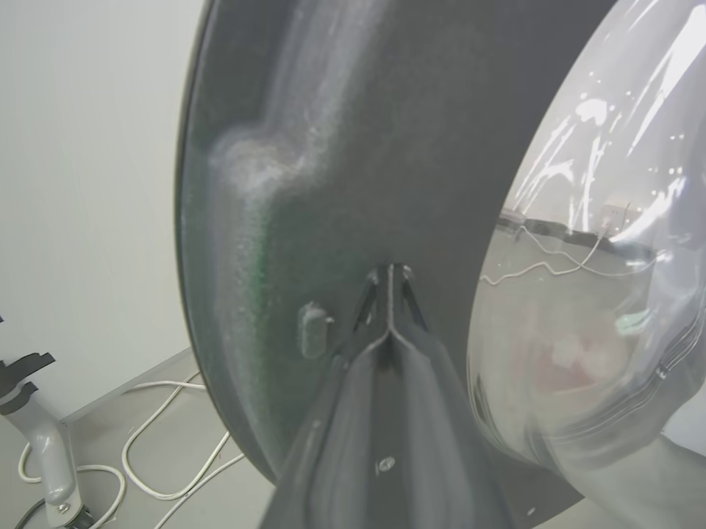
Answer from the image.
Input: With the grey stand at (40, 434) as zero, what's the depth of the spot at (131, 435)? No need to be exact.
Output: The gap is 145 millimeters.
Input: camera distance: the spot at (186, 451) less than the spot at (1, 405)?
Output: nope
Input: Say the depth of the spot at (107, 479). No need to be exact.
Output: Approximately 661 millimeters.
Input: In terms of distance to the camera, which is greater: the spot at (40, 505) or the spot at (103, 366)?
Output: the spot at (103, 366)
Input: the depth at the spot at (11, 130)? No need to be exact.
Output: Looks like 565 millimeters.
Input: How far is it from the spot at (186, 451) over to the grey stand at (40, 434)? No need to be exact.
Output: ~221 millimeters
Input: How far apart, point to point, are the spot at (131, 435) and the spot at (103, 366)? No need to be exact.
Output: ~148 millimeters
